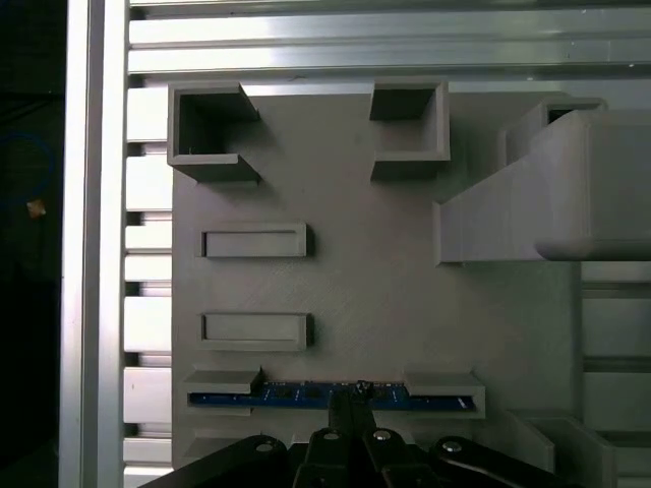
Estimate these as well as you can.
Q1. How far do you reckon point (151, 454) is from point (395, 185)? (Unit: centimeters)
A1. 20.3 centimeters

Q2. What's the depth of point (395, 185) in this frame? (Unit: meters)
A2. 0.216 meters

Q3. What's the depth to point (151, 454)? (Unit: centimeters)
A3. 22.5 centimeters

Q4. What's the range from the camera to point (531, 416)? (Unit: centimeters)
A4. 20.8 centimeters

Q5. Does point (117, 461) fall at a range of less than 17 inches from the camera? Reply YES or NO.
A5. YES

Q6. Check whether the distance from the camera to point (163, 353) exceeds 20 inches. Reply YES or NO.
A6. NO

